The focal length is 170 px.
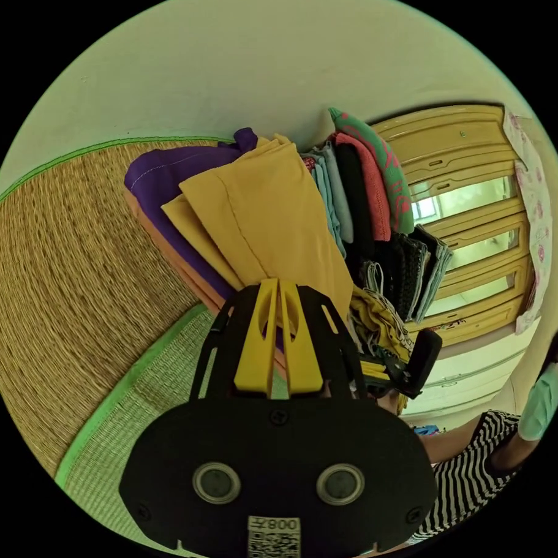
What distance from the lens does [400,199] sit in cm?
48.5

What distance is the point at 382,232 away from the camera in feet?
1.852

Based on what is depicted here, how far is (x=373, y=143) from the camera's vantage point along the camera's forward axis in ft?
1.302

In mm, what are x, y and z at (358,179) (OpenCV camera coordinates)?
(276, -352, 510)

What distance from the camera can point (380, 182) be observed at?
0.485 m

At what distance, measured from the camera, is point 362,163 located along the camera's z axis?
0.465 m

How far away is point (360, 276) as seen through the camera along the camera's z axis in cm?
65.3

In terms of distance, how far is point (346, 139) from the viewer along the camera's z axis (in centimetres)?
42.8

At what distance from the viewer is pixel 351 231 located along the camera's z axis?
606 mm

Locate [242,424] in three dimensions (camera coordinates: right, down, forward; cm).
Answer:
(-1.2, 4.8, 4.4)

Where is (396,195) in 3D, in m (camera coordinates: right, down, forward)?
(0.414, -0.299, 0.485)

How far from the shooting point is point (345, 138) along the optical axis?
425 millimetres
